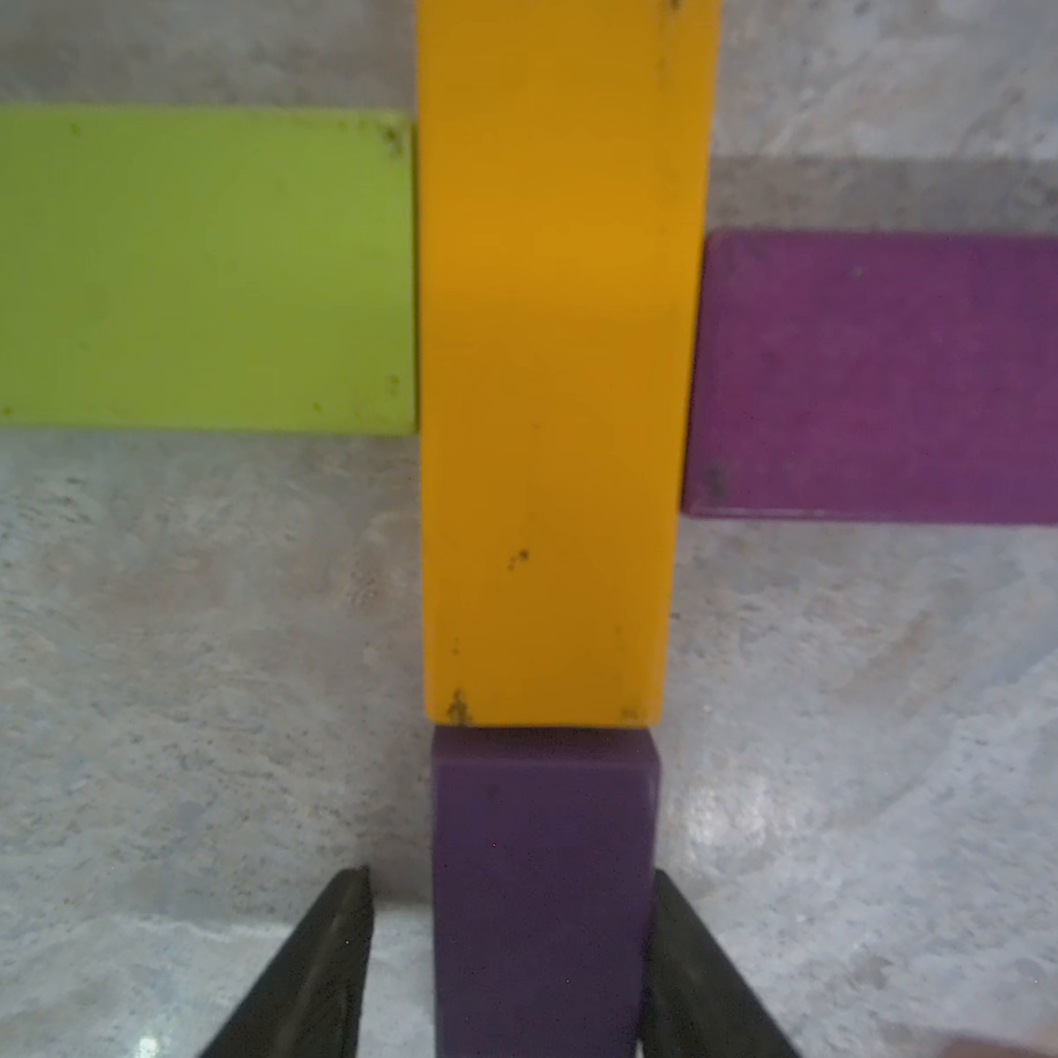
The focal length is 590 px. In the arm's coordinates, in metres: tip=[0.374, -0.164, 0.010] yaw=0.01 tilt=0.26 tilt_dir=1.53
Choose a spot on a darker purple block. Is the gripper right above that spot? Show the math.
Darker purple block: pixel (543, 880)
Where the gripper would land: (505, 891)
Gap right in the image ~ 0.005 m
Gap up in the image ~ 0.016 m
Image right, in the arm's axes = (cos(yaw), sin(yaw)) = (cos(0.01), sin(0.01)) = (1.000, 0.010)
Image up, in the arm's axes = (-sin(yaw), cos(yaw)) = (-0.010, 1.000)
Move = gap right * image right + gap up * image up = 0.005 * (1.000, 0.010) + 0.016 * (-0.010, 1.000) = (0.005, 0.016) m
Goal = tip + move = (0.374, -0.164) + (0.005, 0.016) = (0.379, -0.148) m
Distance to move = sqrt(0.005**2 + 0.016**2) = 0.017 m
Lined up (within 0.02 m)? 0.017 < 0.02, so yes
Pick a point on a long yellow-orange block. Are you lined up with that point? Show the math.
Long yellow-orange block: pixel (553, 368)
Where the gripper would land: (505, 891)
Gap right in the image ~ 0.006 m
Gap up in the image ~ 0.074 m
Image right, in the arm's axes = (cos(yaw), sin(yaw)) = (cos(0.01), sin(0.01)) = (1.000, 0.010)
Image up, in the arm's axes = (-sin(yaw), cos(yaw)) = (-0.010, 1.000)
Move = gap right * image right + gap up * image up = 0.006 * (1.000, 0.010) + 0.074 * (-0.010, 1.000) = (0.005, 0.074) m
Goal = tip + move = (0.374, -0.164) + (0.005, 0.074) = (0.379, -0.090) m
Distance to move = sqrt(0.005**2 + 0.074**2) = 0.074 m
Lined up (within 0.02 m)? 0.074 >= 0.02, so no
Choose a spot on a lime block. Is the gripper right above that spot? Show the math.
Lime block: pixel (122, 266)
Where the gripper would land: (505, 891)
Gap right in the image ~ -0.038 m
Gap up in the image ~ 0.084 m
Image right, in the arm's axes = (cos(yaw), sin(yaw)) = (cos(0.01), sin(0.01)) = (1.000, 0.010)
Image up, in the arm's axes = (-sin(yaw), cos(yaw)) = (-0.010, 1.000)
Move = gap right * image right + gap up * image up = -0.038 * (1.000, 0.010) + 0.084 * (-0.010, 1.000) = (-0.039, 0.084) m
Goal = tip + move = (0.374, -0.164) + (-0.039, 0.084) = (0.335, -0.080) m
Distance to move = sqrt((-0.039)**2 + 0.084**2) = 0.093 m
Lined up (within 0.02 m)? 0.093 >= 0.02, so no
